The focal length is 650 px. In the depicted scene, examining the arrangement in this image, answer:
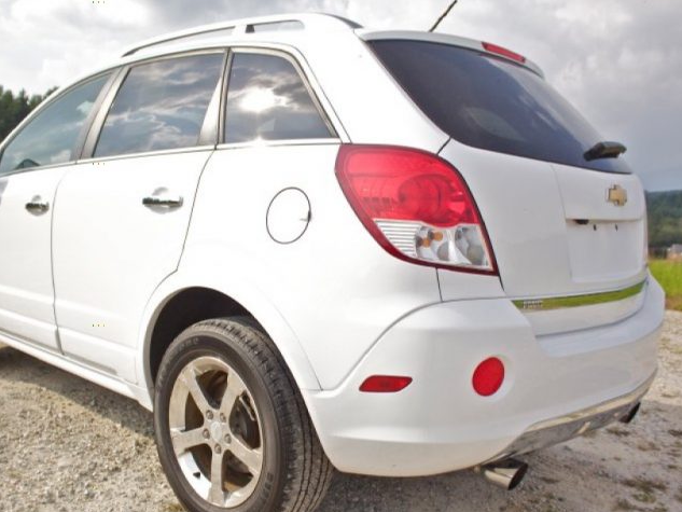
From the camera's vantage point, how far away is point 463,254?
1.93 meters

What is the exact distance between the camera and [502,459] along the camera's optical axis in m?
2.09

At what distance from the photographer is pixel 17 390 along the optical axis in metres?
3.83

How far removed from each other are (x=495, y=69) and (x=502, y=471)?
1.51m

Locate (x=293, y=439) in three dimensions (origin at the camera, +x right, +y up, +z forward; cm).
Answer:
(-15, -58, 205)

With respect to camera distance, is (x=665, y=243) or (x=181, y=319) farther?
(x=665, y=243)

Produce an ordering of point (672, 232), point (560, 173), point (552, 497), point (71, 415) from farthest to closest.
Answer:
1. point (672, 232)
2. point (71, 415)
3. point (552, 497)
4. point (560, 173)

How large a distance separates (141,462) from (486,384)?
1.79m

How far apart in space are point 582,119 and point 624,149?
230 millimetres

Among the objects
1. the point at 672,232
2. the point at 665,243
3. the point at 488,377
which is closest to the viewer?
the point at 488,377

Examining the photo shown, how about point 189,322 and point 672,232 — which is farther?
point 672,232

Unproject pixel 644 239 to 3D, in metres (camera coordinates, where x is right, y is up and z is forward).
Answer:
(1.29, 0.07, 2.85)

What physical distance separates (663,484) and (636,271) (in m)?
1.11

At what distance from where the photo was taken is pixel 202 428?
2391 mm

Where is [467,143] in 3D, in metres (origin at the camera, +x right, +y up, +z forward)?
(0.39, 0.35, 2.05)

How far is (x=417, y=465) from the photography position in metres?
1.95

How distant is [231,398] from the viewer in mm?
2252

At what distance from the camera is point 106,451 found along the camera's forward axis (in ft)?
10.0

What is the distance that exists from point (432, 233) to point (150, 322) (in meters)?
1.25

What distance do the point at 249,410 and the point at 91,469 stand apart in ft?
3.46

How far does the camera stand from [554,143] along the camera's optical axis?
2.39 meters

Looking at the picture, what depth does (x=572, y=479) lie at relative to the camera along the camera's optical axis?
10.00 feet
